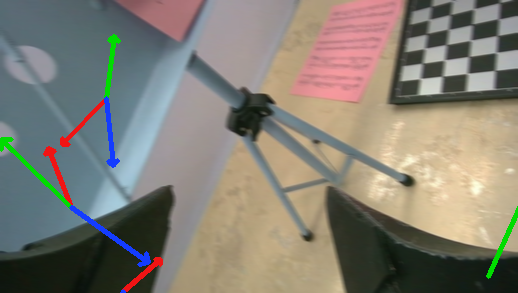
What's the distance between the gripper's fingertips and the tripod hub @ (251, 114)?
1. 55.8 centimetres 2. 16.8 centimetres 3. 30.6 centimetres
2
